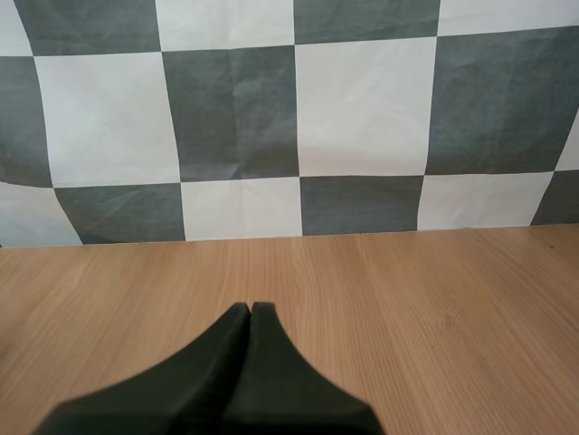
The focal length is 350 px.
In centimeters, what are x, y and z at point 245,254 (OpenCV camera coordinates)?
(-5.7, 4.1, 43.2)

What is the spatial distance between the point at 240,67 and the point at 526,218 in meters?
0.415

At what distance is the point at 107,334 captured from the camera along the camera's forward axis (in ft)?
1.051

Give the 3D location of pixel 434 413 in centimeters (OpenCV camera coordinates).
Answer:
(10.3, 13.9, 25.1)

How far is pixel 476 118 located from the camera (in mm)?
403

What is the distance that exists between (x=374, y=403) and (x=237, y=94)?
348mm

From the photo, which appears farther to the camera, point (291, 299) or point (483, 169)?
point (483, 169)

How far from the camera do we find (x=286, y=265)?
411 mm

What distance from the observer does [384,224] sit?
0.469m

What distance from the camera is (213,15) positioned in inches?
15.00

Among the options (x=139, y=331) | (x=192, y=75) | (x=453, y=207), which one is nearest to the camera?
(x=139, y=331)

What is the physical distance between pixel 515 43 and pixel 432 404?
368 millimetres

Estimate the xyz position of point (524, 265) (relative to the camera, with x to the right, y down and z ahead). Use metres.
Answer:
(0.268, 0.051, 0.401)

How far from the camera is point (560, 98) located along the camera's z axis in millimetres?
390

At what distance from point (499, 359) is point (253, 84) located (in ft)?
1.218

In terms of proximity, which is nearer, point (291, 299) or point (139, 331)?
point (139, 331)

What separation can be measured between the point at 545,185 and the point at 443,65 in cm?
20.6

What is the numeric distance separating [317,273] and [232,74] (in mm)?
249

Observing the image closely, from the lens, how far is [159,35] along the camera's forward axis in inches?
15.33

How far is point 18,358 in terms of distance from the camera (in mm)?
300

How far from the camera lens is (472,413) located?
0.823 feet

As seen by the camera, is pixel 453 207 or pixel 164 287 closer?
pixel 164 287

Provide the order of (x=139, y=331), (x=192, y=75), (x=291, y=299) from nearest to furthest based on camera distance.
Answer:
(x=139, y=331) < (x=291, y=299) < (x=192, y=75)
